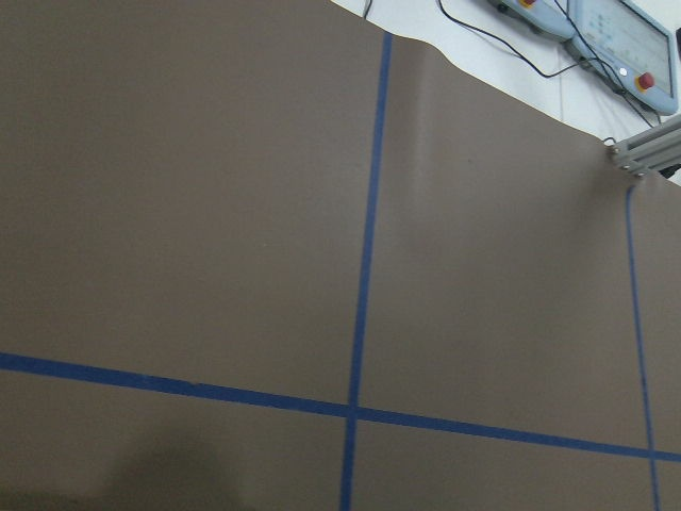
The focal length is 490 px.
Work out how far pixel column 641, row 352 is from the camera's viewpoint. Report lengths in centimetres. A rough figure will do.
61 cm

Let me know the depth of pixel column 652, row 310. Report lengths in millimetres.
646 mm

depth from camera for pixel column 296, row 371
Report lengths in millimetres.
400 mm

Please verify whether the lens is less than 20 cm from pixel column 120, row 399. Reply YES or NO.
NO

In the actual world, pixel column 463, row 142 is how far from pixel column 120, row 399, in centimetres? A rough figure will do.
43 cm

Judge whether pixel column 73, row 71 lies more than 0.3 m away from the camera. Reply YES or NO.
YES

